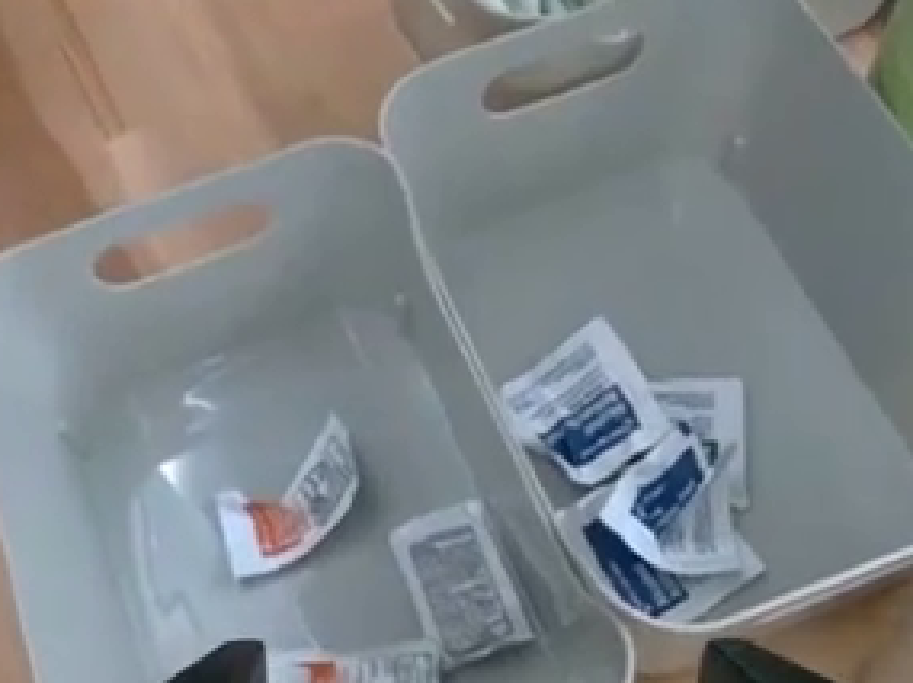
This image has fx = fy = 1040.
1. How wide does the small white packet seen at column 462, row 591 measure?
3.0 cm
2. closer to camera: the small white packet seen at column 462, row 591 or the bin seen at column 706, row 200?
The small white packet
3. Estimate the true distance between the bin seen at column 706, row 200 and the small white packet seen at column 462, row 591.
17.8 cm
